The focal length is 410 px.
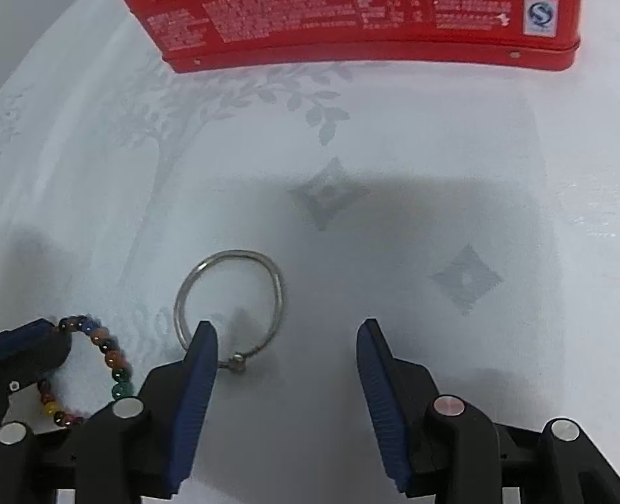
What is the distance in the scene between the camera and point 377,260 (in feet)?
0.460

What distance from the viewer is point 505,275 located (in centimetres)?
12.3

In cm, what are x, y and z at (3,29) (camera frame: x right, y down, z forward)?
(-69.6, -50.0, 61.6)

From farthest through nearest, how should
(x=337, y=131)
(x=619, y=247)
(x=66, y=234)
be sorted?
1. (x=66, y=234)
2. (x=337, y=131)
3. (x=619, y=247)

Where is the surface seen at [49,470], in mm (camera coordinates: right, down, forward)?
(-52, 46, 61)

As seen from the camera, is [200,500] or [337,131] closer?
[200,500]

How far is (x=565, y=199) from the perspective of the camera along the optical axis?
126mm

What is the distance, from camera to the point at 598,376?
3.87 inches

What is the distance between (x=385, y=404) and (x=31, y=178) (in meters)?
0.291

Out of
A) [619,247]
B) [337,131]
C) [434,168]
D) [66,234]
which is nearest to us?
[619,247]

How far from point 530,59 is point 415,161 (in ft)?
0.261

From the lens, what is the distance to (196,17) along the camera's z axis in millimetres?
186

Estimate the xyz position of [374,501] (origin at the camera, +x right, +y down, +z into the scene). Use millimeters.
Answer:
(20, 76, 105)

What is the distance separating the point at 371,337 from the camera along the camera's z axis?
109mm

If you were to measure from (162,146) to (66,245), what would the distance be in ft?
0.260

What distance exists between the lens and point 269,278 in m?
0.150

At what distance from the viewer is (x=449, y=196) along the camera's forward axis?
14.2 cm

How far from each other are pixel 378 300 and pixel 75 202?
187mm

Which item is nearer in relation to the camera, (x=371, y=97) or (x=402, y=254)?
(x=402, y=254)

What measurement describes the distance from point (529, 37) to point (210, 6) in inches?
6.21

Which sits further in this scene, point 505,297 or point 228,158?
point 228,158

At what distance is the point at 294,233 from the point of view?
0.155 metres

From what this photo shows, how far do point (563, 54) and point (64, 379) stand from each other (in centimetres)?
27.7
